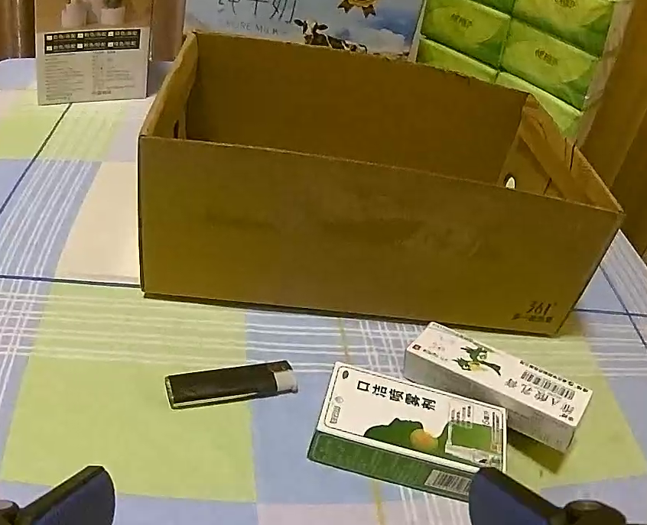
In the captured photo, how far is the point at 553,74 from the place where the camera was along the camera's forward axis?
2.207ft

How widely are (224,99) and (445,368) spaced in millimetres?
320

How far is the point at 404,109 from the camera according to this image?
0.531 metres

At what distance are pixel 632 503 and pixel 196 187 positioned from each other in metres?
0.359

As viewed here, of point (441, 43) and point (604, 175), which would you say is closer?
point (441, 43)

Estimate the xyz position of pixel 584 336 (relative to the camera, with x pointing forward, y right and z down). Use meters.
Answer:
(0.456, 0.227, 0.059)

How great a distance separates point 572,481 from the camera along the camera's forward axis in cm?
33.5

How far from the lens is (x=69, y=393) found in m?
0.317

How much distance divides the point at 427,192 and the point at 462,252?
58mm

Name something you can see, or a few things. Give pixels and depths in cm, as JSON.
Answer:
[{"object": "cardboard box", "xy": [370, 247], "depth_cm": 37.4}]

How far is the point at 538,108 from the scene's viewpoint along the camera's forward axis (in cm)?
50.3

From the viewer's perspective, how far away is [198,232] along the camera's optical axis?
360 mm

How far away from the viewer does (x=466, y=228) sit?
36.7 cm

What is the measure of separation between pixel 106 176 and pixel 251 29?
26.1 cm

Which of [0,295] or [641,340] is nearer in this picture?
[0,295]

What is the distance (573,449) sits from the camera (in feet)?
1.173

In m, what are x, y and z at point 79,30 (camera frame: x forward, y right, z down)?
(0.547, -0.258, -0.261)

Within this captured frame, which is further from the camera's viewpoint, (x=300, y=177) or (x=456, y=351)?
(x=456, y=351)
